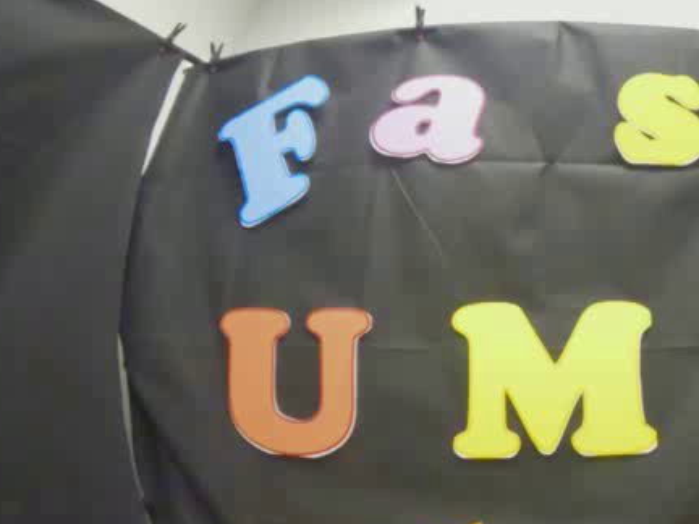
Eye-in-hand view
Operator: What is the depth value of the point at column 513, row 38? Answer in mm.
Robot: 1025 millimeters.
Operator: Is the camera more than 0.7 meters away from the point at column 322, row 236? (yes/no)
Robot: Yes.
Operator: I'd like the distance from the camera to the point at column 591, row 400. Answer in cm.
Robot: 75.2 centimeters.
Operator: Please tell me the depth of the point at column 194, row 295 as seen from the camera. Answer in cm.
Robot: 108.1 centimeters.
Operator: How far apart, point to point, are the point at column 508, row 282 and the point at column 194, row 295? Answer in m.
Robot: 0.659 meters.
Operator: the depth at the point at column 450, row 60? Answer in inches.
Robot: 41.9 inches.
